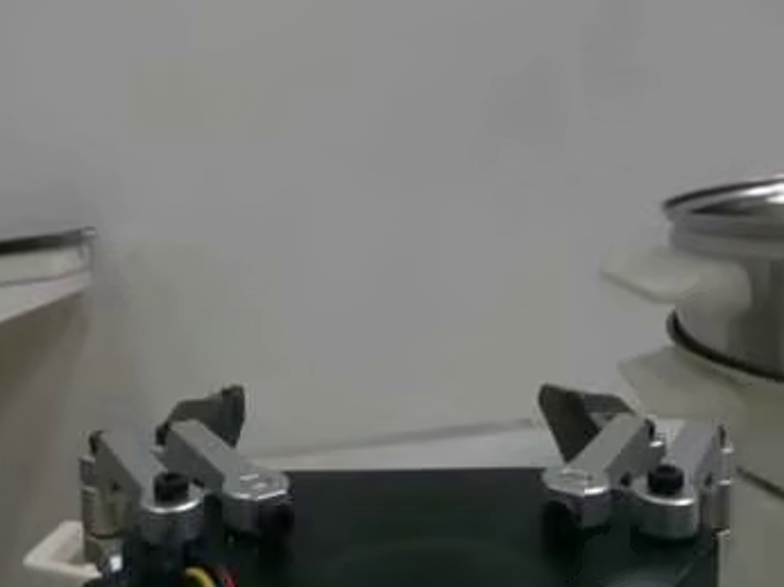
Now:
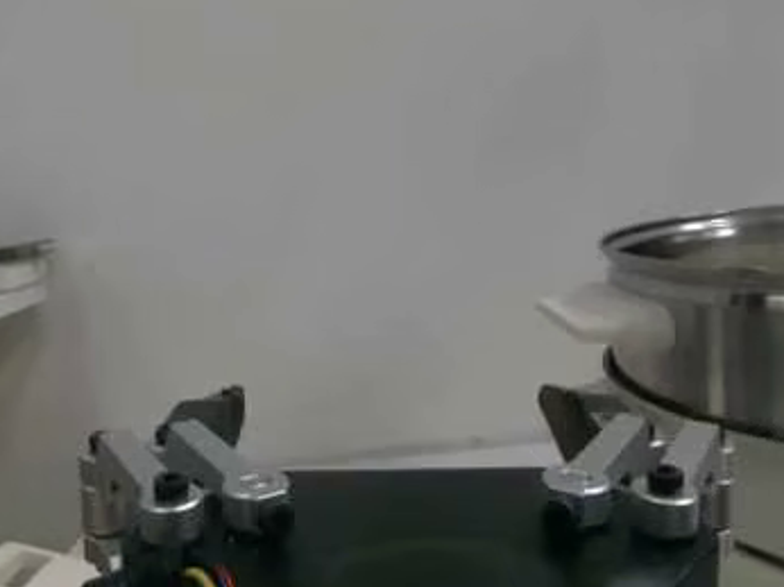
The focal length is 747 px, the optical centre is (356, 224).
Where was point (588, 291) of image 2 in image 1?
[651, 255]
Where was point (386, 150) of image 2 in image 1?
[425, 128]
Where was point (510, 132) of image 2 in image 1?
[552, 105]
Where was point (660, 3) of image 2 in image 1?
out of view
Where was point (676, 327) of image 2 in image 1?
[752, 283]
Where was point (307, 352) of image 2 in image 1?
[350, 334]
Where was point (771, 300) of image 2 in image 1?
out of view
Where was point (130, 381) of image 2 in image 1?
[174, 367]
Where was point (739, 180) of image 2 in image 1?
out of view
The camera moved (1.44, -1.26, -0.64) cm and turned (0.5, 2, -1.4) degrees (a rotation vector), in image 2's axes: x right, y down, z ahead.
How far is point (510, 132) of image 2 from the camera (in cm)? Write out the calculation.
Same point in image 1: (552, 105)
Lens distortion: small
With the camera's turn undone = (552, 105) rotated by (-0.5, -2, 1.4) degrees = (527, 117)
Parallax in x = 527 - 510 = 17 px
Pixels from centre = 527 - 356 = 171 px
Depth = (focal length · move right - pixels from centre · move ahead) / parallax = (747 · 1.44 - 171 · (-0.64)) / 17 = (1075.68 - (-109.44)) / 17 = 1185.12 / 17 = 69.7 cm
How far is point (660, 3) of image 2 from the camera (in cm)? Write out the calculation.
Same point in image 1: out of view, so can't triangulate
Depth by eye ≈ 67.9 cm
